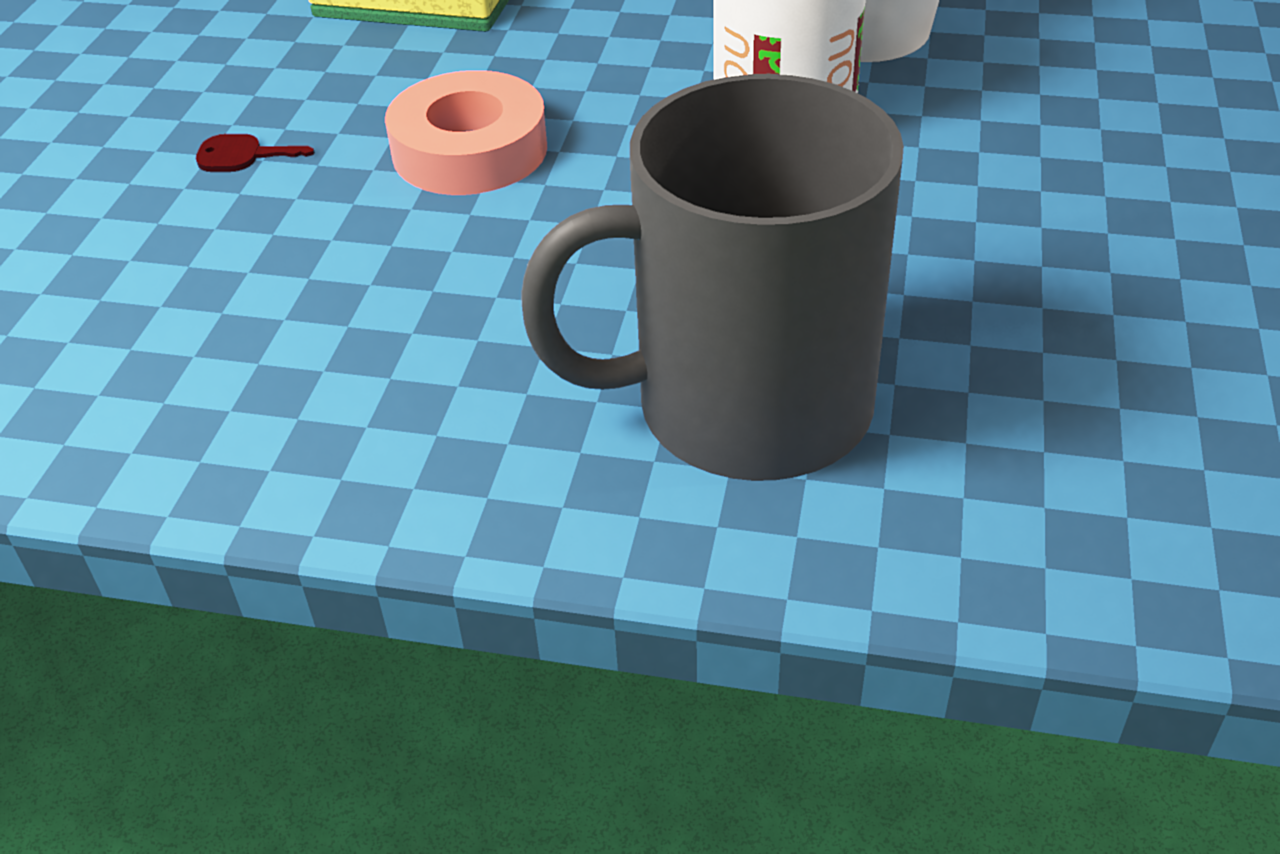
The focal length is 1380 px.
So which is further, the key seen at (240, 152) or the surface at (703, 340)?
The key seen at (240, 152)
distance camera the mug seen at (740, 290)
0.388 m
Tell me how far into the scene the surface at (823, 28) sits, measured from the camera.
0.535 m
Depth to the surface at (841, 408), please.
0.429 m
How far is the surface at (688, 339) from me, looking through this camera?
0.410 m
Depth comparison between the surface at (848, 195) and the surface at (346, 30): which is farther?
The surface at (346, 30)
